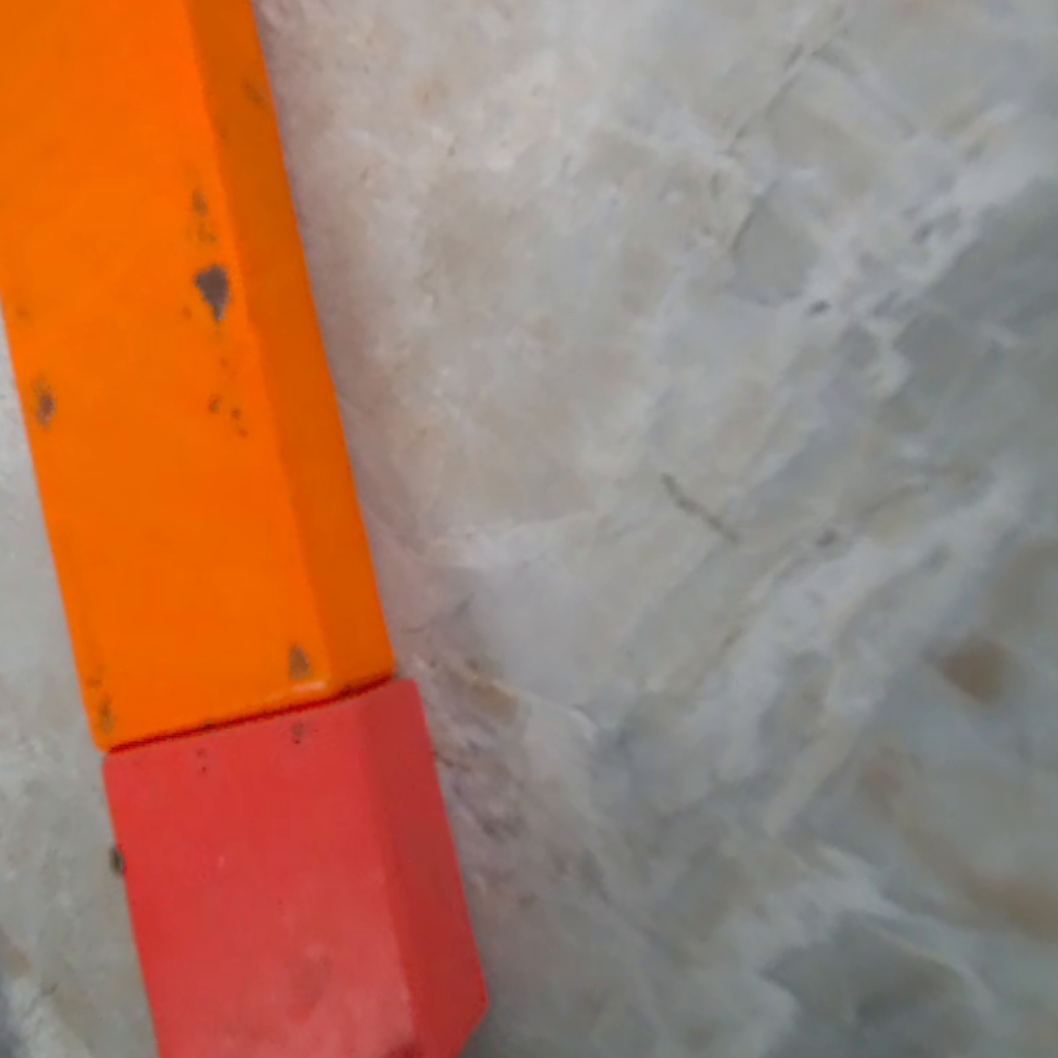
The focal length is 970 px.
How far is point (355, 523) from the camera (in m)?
0.10
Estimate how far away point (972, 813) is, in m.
0.08
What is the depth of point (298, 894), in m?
0.09
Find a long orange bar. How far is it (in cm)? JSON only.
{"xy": [185, 435], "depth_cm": 9.1}
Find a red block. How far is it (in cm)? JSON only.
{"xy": [282, 826], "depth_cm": 8.8}
